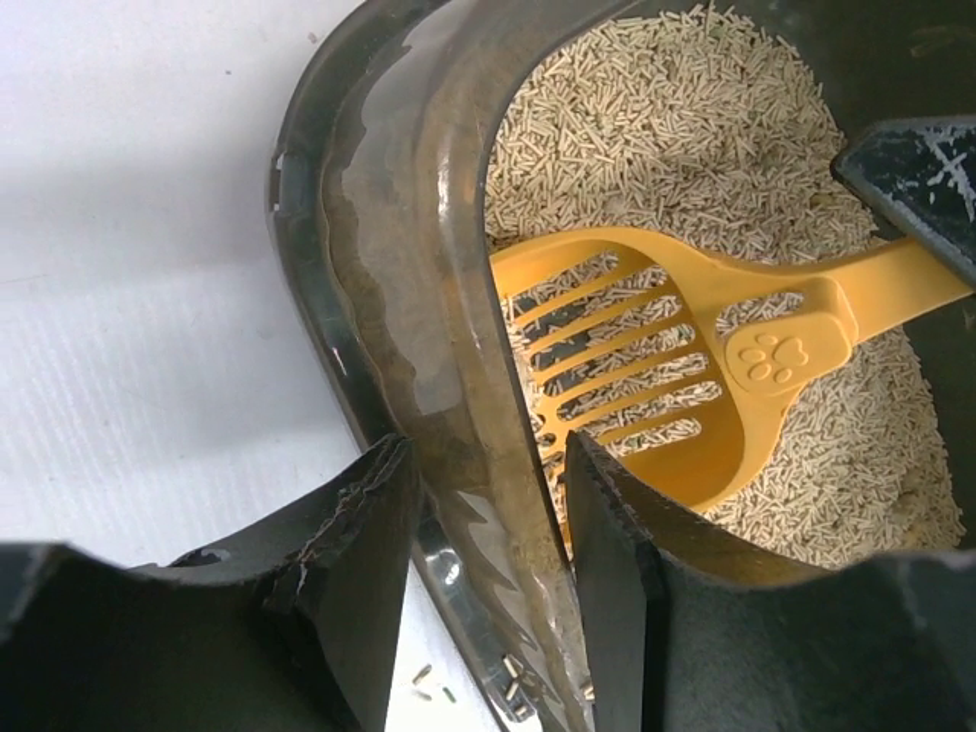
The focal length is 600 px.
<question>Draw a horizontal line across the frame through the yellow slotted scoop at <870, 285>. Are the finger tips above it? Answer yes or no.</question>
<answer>No.</answer>
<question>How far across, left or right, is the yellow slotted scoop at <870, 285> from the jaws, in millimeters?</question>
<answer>96 right</answer>
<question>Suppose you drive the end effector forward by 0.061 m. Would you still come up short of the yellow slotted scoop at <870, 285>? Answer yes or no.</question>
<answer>No.</answer>
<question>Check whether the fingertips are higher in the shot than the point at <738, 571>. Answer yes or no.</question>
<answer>Yes.</answer>
